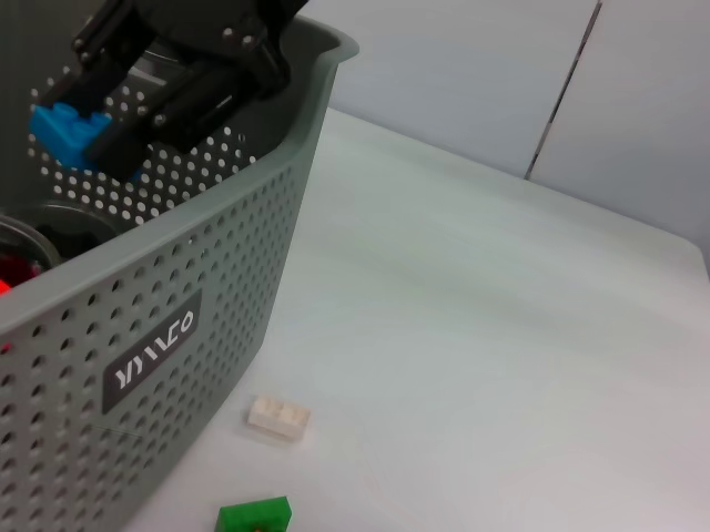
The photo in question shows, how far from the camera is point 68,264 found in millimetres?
177

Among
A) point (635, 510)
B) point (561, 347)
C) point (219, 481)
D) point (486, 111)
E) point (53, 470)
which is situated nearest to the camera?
point (53, 470)

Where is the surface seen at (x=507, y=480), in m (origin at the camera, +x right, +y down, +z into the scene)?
(0.089, 0.117, 0.377)

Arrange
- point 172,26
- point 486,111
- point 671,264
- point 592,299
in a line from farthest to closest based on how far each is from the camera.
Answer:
point 486,111 > point 671,264 > point 592,299 > point 172,26

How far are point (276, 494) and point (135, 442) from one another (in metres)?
0.095

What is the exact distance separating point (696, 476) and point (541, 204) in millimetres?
402

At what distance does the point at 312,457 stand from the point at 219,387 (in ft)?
0.208

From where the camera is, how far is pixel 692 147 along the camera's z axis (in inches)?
30.01

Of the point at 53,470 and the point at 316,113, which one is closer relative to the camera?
the point at 53,470

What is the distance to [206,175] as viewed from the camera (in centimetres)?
41.5

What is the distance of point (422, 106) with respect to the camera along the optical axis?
0.855 m

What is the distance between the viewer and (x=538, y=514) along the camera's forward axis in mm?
362

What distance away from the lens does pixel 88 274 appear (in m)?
0.176

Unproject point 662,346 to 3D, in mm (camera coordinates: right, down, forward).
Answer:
(258, 62, 559)

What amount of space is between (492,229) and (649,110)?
25.4cm

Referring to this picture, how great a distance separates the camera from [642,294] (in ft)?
2.081

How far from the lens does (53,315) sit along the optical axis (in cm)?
18.0

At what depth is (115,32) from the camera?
30.4 cm

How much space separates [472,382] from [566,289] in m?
0.200

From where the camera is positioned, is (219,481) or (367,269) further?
(367,269)

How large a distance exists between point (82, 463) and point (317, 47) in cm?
23.4

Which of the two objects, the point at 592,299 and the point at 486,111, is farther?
the point at 486,111

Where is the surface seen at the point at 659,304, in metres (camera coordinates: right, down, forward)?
(0.286, 0.031, 0.627)
